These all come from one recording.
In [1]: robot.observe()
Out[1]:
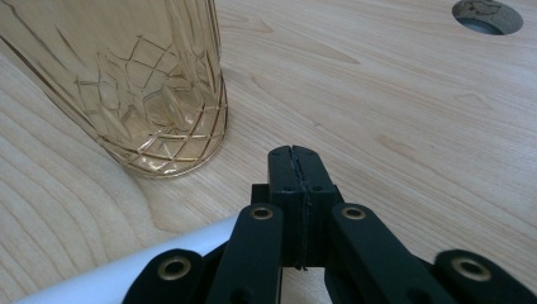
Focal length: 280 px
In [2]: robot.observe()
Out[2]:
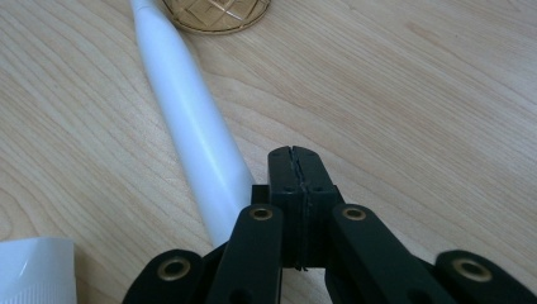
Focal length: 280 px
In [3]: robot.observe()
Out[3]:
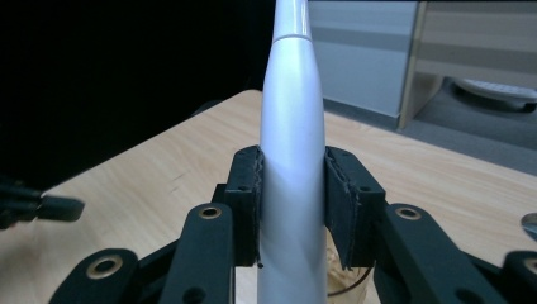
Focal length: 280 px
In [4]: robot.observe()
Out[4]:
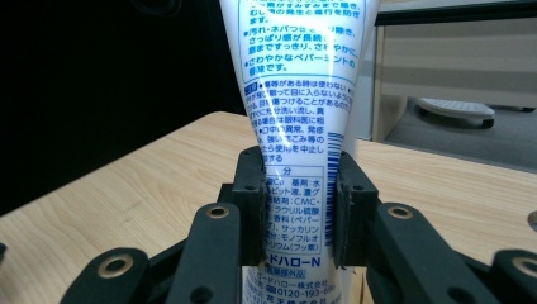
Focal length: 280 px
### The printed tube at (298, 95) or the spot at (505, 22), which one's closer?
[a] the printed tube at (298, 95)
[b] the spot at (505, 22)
a

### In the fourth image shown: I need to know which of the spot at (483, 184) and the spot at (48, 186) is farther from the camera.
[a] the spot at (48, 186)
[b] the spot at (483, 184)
a

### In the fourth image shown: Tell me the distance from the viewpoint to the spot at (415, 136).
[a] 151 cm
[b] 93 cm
a

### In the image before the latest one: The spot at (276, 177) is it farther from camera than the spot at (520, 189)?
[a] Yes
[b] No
b

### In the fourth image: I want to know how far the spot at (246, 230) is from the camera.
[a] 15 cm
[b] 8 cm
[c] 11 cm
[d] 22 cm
b

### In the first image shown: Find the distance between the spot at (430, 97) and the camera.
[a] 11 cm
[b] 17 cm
b

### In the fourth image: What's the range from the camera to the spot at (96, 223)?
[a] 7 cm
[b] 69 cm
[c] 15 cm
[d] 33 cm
d

